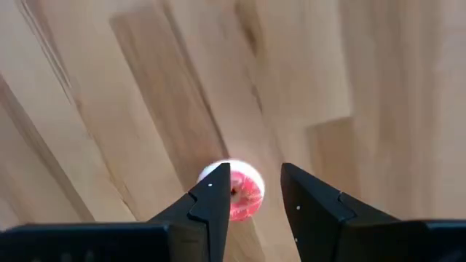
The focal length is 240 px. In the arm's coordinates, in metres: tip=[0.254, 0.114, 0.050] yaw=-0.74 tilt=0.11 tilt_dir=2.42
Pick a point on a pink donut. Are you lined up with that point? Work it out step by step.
Pink donut: at (248, 188)
Where the gripper would land: (260, 125)
Error right in the image ~ -0.007 m
Error up in the image ~ -0.043 m
Image right, in the arm's axes = (cos(yaw), sin(yaw)) = (cos(-0.74), sin(-0.74)) = (0.738, -0.674)
Image up, in the arm's axes = (-sin(yaw), cos(yaw)) = (0.674, 0.738)
Move = error right * image right + error up * image up = -0.007 * (0.738, -0.674) + (-0.043) * (0.674, 0.738) = (-0.034, -0.027) m
Goal = tip + move = (0.254, 0.114) + (-0.034, -0.027) = (0.220, 0.087) m
Length of the move = sqrt((-0.034)**2 + (-0.027)**2) = 0.043 m
Lined up (within 0.02 m)? 0.043 >= 0.02, so no
